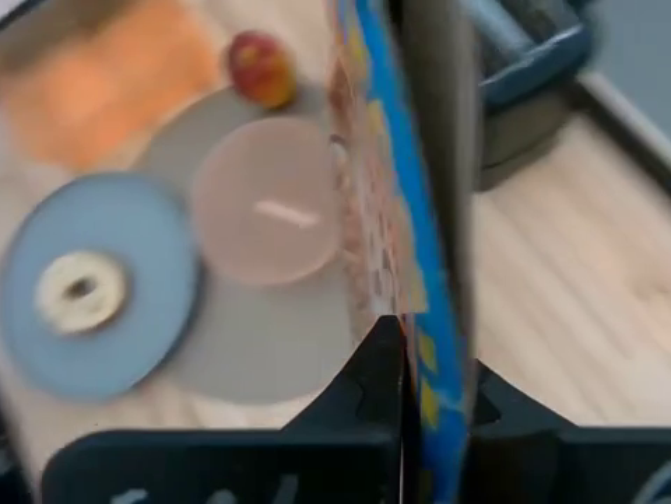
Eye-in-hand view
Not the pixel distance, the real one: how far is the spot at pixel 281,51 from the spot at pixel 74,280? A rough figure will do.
35 centimeters
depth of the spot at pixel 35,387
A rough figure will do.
54 centimeters
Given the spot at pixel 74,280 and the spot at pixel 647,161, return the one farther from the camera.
the spot at pixel 74,280
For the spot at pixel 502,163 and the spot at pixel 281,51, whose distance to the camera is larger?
the spot at pixel 281,51
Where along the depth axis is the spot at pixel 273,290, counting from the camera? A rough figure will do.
50 centimeters
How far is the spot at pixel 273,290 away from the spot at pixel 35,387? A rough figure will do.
30 centimeters
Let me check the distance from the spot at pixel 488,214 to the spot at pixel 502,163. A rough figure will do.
7 centimeters
